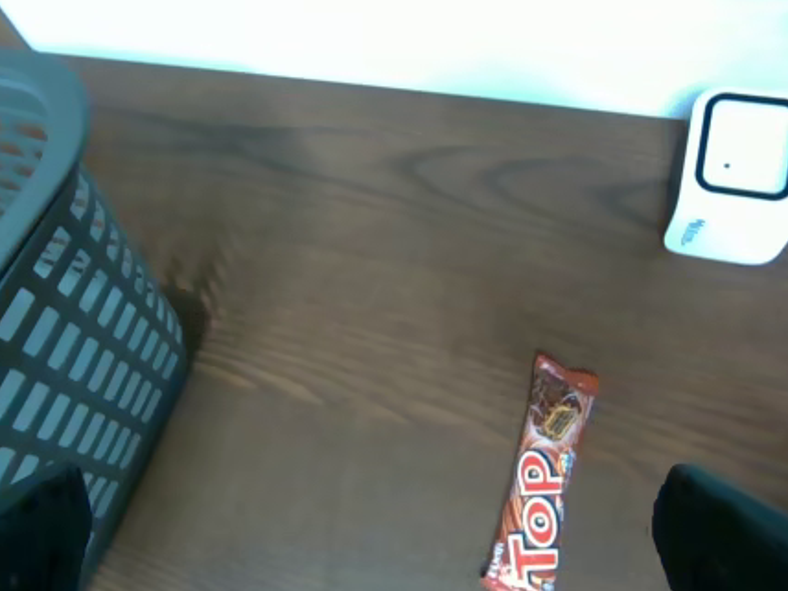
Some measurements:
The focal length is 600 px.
1. The red Top candy bar at x=547, y=488: how far in front of the fingers, along the direction the hand points, in centimeters? Digits only.
25.0
2. Lateral offset direction of the red Top candy bar at x=547, y=488 relative to the TCP: left or right?
right
